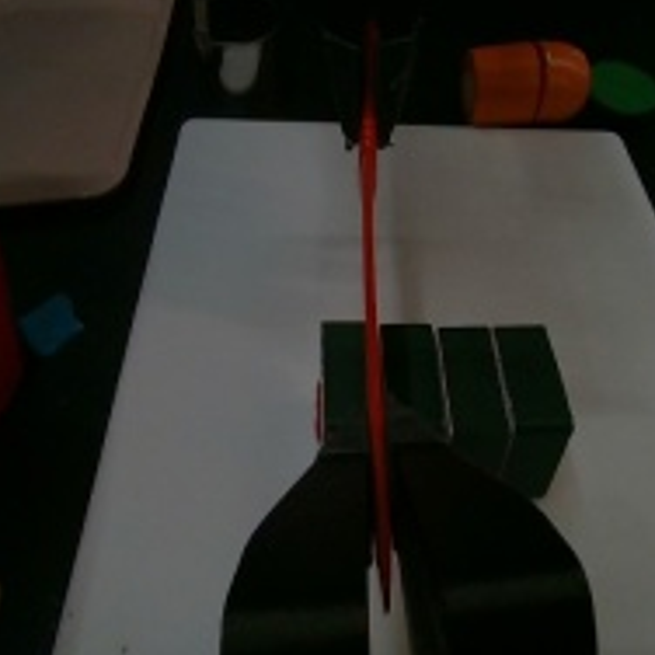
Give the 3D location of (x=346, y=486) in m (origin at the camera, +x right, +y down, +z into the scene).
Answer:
(0.004, 0.022, 0.099)

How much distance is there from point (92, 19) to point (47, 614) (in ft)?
1.14

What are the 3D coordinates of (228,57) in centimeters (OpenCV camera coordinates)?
(-6.5, -13.4, 36.5)

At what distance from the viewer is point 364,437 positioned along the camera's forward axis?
0.388 feet

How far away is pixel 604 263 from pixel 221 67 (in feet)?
0.85

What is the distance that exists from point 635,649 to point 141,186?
0.29 m

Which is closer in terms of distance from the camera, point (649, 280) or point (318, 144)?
point (649, 280)

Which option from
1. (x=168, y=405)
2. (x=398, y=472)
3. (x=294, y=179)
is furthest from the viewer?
(x=294, y=179)

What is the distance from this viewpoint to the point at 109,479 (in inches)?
8.44

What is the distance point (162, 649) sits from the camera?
179 millimetres

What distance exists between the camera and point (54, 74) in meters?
0.38

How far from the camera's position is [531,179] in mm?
315

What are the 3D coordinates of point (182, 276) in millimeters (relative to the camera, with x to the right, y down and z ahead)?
(-71, -19, 273)

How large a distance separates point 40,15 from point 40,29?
18 mm

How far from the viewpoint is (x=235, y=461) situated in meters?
0.22

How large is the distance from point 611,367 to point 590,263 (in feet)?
0.18

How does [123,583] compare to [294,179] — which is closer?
[123,583]

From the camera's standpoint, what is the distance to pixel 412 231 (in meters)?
0.29

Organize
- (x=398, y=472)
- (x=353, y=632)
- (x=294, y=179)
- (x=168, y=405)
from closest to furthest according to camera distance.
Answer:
(x=353, y=632), (x=398, y=472), (x=168, y=405), (x=294, y=179)

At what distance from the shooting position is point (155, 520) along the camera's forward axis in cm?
20.5

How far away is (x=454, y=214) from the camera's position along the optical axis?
0.30m

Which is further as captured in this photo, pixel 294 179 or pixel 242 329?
pixel 294 179

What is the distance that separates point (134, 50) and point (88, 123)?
0.07 m
